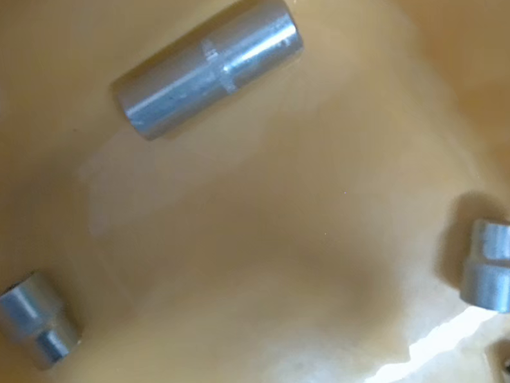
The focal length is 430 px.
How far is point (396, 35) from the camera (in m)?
0.123
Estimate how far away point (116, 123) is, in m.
0.125
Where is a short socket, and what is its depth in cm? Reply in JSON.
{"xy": [493, 271], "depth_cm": 11.9}
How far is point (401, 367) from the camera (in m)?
0.135
